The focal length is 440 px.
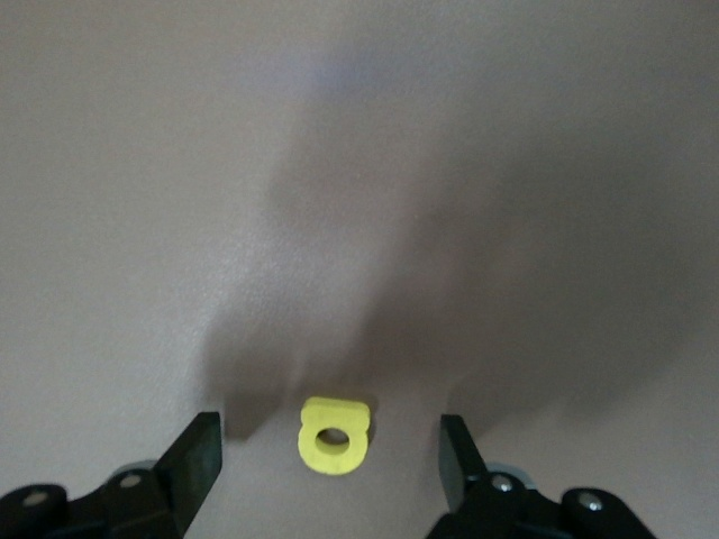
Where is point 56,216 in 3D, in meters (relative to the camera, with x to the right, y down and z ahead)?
(-0.111, -0.020, 0.157)

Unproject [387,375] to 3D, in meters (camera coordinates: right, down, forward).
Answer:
(0.009, 0.038, 0.158)

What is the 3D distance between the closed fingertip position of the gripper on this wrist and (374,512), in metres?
0.04

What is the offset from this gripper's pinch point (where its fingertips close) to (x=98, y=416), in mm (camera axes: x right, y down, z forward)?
(-91, -4, 2)

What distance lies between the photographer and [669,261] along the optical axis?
0.15 metres

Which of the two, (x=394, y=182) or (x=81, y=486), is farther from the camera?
(x=81, y=486)

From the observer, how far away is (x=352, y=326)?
15.6 centimetres

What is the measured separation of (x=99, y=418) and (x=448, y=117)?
0.560ft

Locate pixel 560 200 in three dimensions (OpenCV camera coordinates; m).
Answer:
(0.067, -0.024, 0.147)

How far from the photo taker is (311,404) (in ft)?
0.51

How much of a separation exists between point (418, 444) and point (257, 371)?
65 mm

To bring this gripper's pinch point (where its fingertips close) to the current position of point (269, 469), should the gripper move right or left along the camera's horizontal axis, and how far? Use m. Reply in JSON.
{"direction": "left", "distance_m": 0.025}

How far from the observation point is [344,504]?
6.48 inches

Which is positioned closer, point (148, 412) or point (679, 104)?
point (679, 104)

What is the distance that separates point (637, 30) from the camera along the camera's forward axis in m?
0.14

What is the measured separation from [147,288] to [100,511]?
3.07 inches

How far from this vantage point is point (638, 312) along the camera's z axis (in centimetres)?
15.1

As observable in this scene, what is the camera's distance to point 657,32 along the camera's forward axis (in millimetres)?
140

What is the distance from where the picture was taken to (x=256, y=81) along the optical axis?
14.8 centimetres

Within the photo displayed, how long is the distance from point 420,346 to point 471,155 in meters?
0.07

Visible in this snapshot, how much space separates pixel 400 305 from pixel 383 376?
2.7 centimetres

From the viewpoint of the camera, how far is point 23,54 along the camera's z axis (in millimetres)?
151

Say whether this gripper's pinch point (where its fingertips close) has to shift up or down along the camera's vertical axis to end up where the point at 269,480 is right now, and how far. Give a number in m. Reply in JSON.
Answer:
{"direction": "down", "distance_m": 0.020}

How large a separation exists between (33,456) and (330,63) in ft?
0.61
